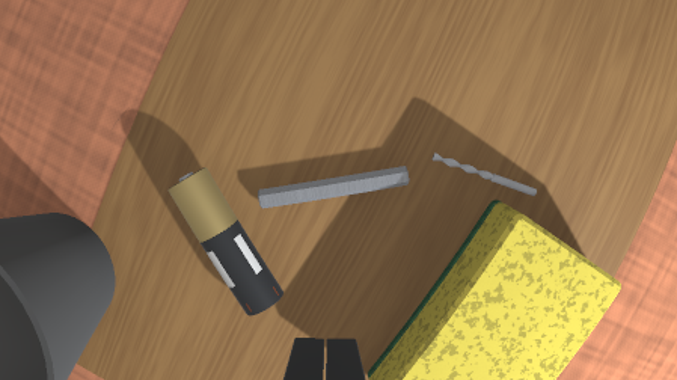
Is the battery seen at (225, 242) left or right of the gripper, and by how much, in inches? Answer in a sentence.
For the fingers to line up with the battery seen at (225, 242), the hand should shift 1.8 in left.
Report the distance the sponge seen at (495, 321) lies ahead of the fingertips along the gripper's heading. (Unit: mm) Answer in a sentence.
The gripper's remaining advance to be level with the sponge seen at (495, 321) is 70 mm.
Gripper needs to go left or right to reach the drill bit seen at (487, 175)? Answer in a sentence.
Aligning the TCP with the drill bit seen at (487, 175) requires a shift to the right.
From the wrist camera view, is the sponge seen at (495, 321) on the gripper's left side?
no
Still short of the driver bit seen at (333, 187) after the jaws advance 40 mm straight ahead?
yes
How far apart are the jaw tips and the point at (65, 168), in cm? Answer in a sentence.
Distance from the claw tips to the point at (65, 168) is estimated at 17.5 cm.
